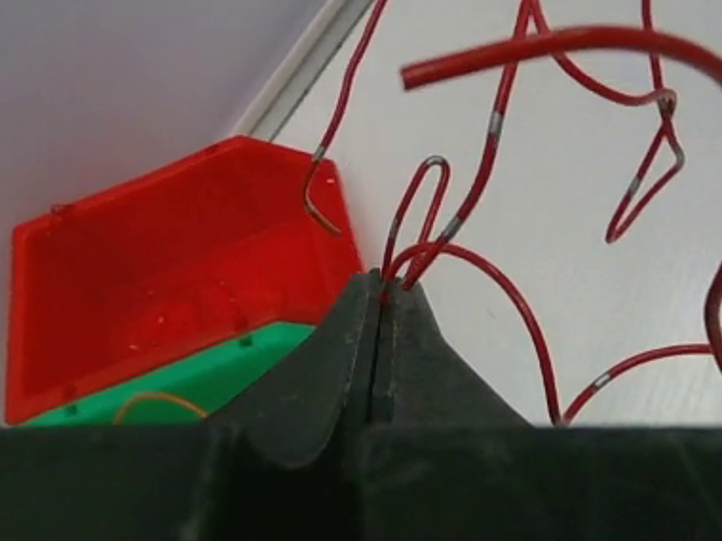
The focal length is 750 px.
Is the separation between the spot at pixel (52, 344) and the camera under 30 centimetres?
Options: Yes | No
No

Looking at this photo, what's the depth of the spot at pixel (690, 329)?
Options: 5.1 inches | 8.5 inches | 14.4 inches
14.4 inches

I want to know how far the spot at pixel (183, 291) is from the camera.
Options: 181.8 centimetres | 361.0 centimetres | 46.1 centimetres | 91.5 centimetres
46.1 centimetres

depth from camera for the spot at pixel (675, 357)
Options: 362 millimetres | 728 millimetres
362 millimetres

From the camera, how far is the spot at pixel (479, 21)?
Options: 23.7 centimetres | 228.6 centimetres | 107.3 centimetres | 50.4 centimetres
50.4 centimetres

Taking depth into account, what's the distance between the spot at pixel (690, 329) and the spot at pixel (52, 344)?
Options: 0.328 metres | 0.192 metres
0.328 metres

